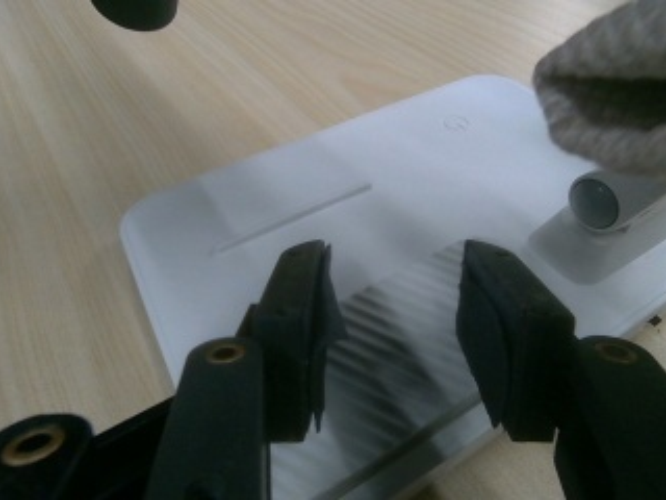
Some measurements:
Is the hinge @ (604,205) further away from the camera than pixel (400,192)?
Nope
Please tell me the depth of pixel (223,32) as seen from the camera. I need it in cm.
26.4 cm
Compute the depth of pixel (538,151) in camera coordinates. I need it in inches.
6.4 in
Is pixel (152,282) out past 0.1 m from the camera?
Yep
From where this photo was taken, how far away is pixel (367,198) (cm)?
15.0 cm
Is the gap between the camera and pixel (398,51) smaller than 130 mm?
Nope
